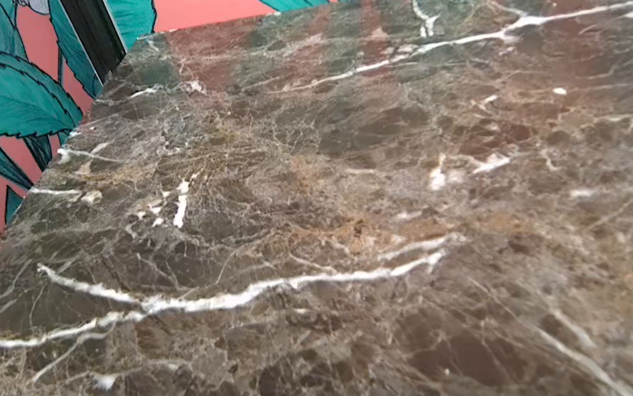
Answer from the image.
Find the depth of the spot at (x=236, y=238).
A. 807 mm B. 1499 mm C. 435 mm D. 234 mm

D

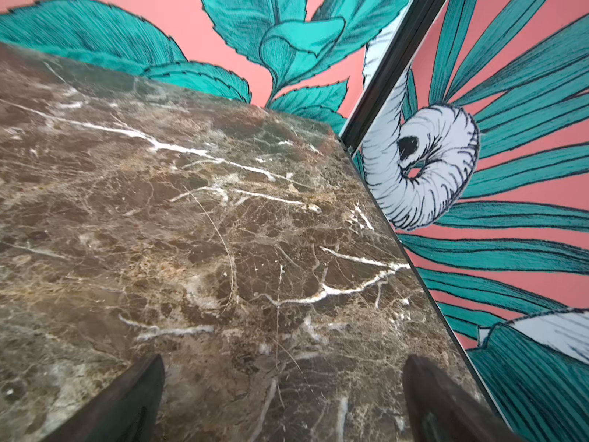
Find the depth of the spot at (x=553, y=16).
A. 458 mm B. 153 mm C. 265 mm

C

